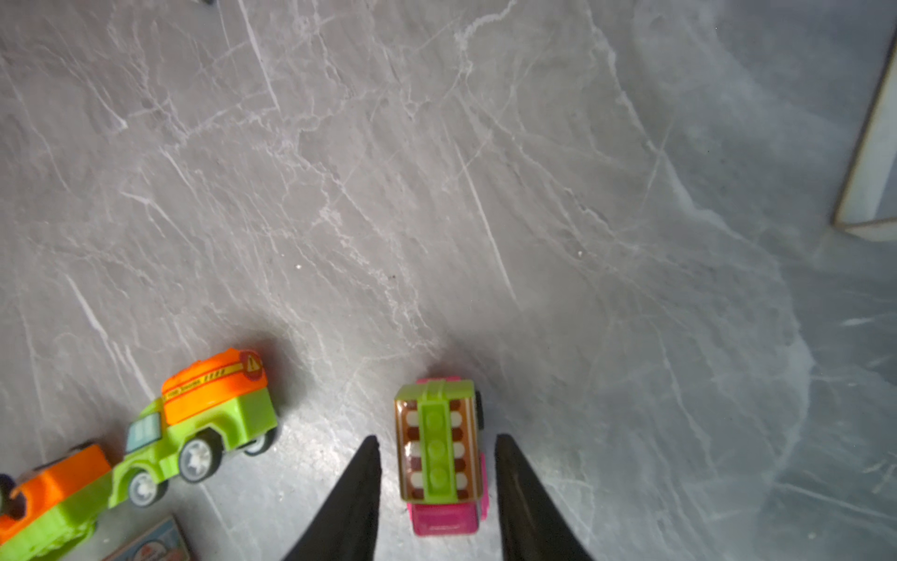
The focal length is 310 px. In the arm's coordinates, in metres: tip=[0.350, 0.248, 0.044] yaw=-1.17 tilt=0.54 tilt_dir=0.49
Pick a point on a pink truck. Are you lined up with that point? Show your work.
Pink truck: at (439, 457)
Going straight down, the gripper lands at: (440, 453)
Offset right in the picture ≈ 0.000 m
Offset up in the picture ≈ 0.000 m
Picture right, in the arm's axes = (cos(yaw), sin(yaw)) = (cos(-1.17), sin(-1.17)) = (0.390, -0.921)
Picture up, in the arm's axes = (-sin(yaw), cos(yaw)) = (0.921, 0.390)
Move = offset right · picture right + offset up · picture up = 0.000 · (0.390, -0.921) + 0.000 · (0.921, 0.390) = (0.000, 0.000) m
Goal = tip + move = (0.350, 0.248) + (0.000, 0.000) = (0.350, 0.248) m
Length of the move = √(0.000² + 0.000²) = 0.000 m
Lined up (within 0.02 m)? 0.000 < 0.02, so yes
